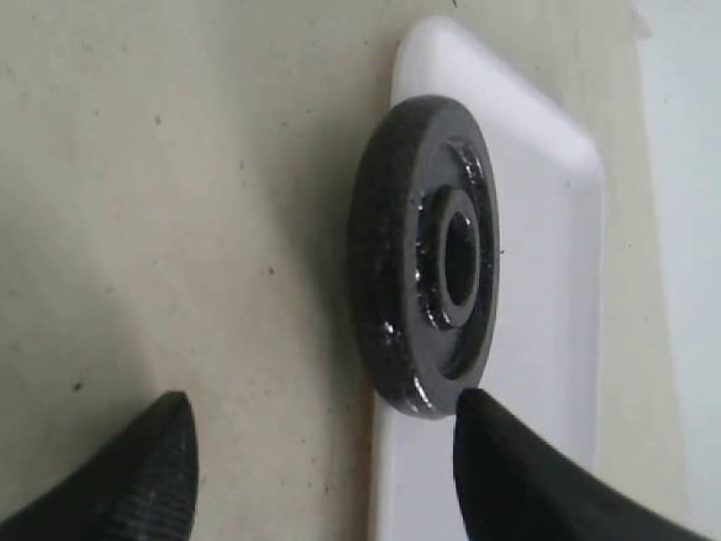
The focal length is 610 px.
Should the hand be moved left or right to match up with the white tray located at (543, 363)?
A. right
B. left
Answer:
A.
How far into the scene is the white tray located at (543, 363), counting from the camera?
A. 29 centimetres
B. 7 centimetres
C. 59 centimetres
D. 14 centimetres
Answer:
A.
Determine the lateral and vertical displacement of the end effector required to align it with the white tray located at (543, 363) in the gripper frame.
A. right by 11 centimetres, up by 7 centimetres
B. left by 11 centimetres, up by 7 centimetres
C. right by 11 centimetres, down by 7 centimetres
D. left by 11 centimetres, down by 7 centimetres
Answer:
C.
